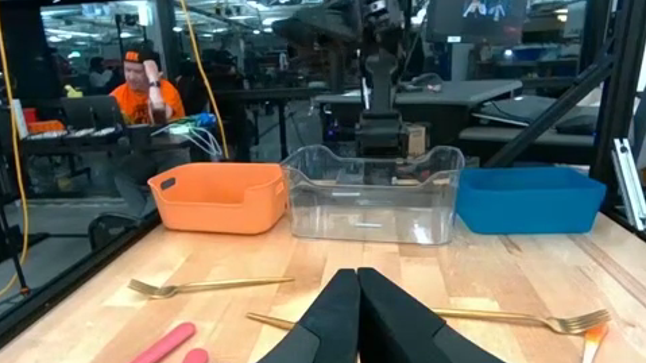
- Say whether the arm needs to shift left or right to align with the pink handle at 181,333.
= left
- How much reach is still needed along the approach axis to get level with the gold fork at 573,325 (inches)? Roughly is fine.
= 10
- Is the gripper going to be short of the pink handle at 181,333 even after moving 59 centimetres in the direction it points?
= No
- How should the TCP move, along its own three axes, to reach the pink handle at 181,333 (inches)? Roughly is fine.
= left 5 / down 8 / forward 10
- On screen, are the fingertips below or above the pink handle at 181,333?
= Above
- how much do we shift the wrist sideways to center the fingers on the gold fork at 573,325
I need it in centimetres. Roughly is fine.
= right 23
